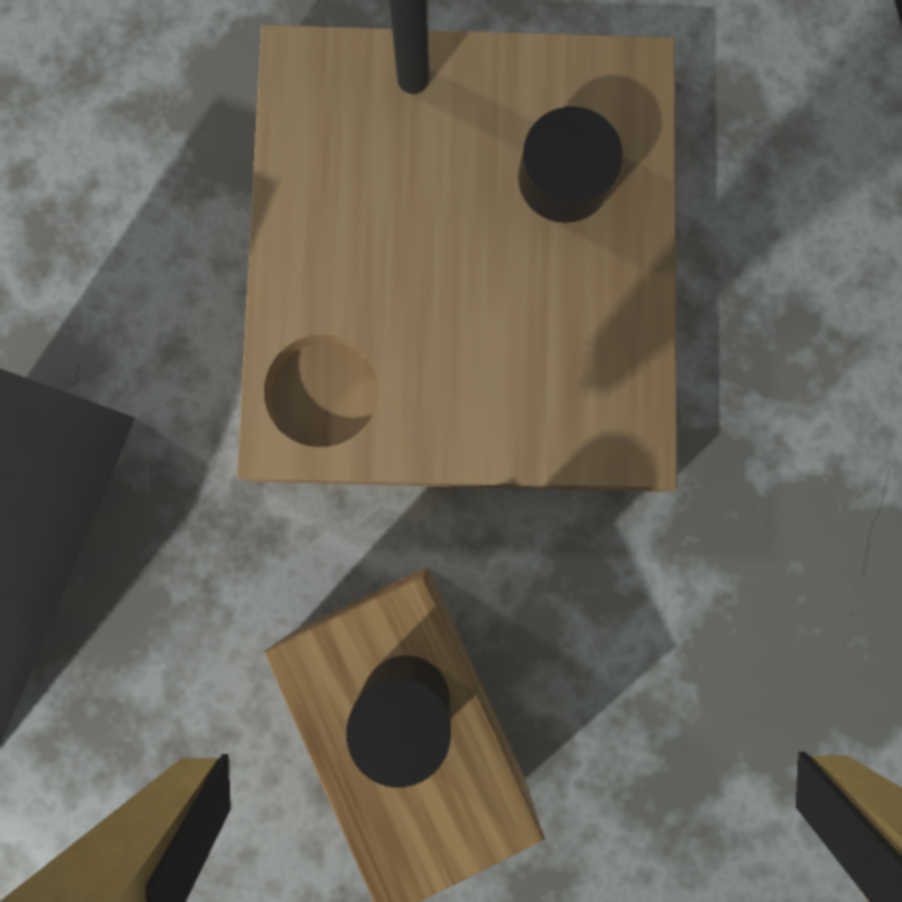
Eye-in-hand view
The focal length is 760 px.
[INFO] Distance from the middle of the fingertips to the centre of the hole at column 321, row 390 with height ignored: 8.6 centimetres
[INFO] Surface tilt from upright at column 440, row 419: 90°
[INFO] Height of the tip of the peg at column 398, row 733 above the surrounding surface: 2.7 centimetres
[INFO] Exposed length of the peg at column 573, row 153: 1.3 centimetres
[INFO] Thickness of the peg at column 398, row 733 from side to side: 2.0 centimetres
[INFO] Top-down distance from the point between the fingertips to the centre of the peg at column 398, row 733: 1.9 centimetres
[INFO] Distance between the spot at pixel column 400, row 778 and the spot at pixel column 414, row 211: 14.0 centimetres
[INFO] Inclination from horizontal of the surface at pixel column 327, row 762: 0°
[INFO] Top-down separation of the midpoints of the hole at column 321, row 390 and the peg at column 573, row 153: 8.7 centimetres
